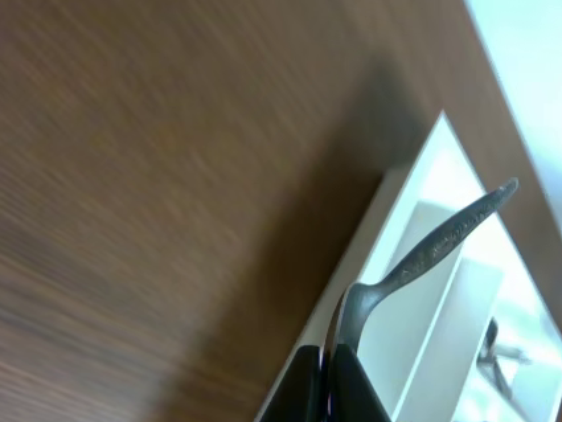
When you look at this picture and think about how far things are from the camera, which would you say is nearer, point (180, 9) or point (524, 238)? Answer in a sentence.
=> Point (180, 9) is in front.
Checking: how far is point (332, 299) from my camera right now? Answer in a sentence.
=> It's roughly 11.0 inches from the lens.
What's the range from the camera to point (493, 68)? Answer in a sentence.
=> It's roughly 16.7 inches from the lens.
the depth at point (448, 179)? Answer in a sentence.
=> Its depth is about 12.5 inches.
